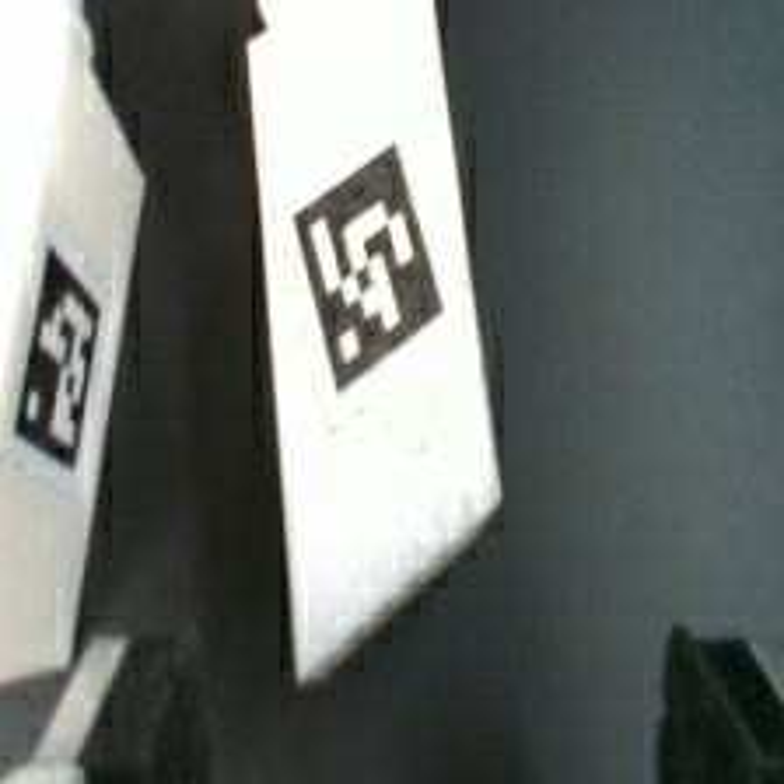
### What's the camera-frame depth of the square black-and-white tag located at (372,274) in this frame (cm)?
9 cm

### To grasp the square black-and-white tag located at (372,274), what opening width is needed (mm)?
19 mm

